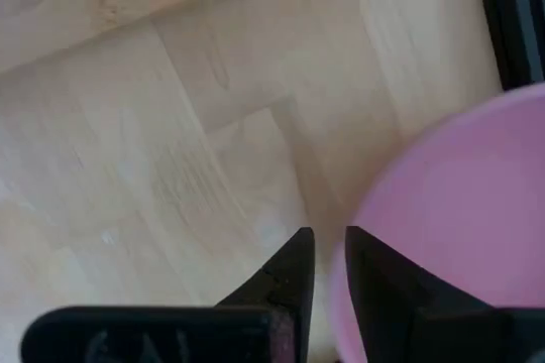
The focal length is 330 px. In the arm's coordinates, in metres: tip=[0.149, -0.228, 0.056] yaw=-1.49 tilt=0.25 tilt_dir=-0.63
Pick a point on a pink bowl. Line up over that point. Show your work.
Pink bowl: pixel (491, 205)
Where the gripper would land: (296, 197)
Offset right in the image ~ 0.099 m
Offset up in the image ~ -0.003 m
Image right, in the arm's axes = (cos(yaw), sin(yaw)) = (cos(-1.49), sin(-1.49)) = (0.081, -0.997)
Image up, in the arm's axes = (-sin(yaw), cos(yaw)) = (0.997, 0.081)
Move = offset right * image right + offset up * image up = 0.099 * (0.081, -0.997) + (-0.003) * (0.997, 0.081) = (0.005, -0.099) m
Goal = tip + move = (0.149, -0.228) + (0.005, -0.099) = (0.154, -0.327) m
Distance to move = sqrt(0.005**2 + (-0.099)**2) = 0.099 m
Lined up already (within 0.02 m)? 0.099 >= 0.02, so no
